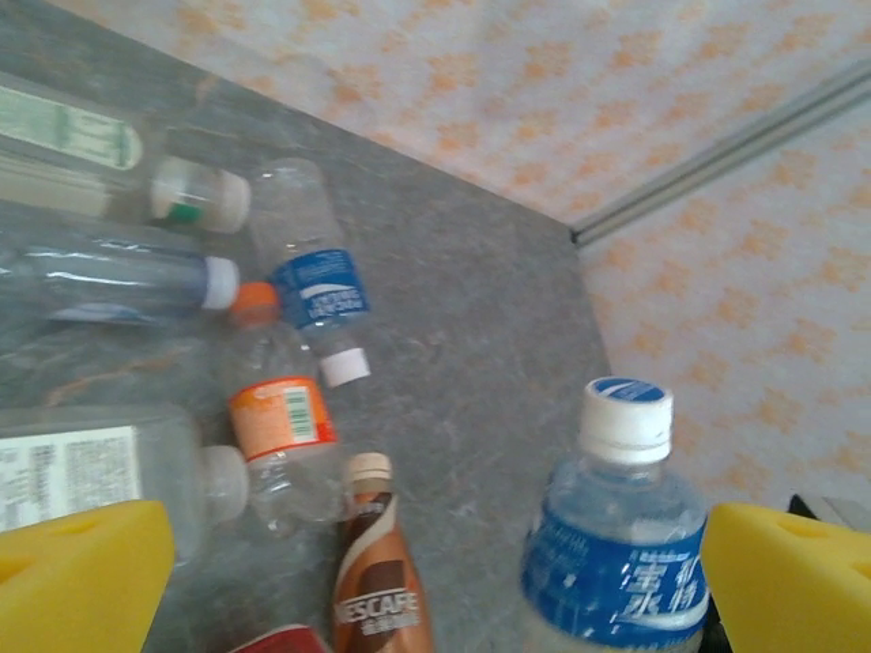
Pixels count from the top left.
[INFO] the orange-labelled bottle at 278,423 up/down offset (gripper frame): 4 in down
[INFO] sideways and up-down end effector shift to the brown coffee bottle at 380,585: 1 in left, 8 in down
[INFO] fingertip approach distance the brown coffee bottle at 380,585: 6 in
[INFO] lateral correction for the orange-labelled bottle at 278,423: 3 in left
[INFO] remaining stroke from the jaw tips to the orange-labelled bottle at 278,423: 7 in
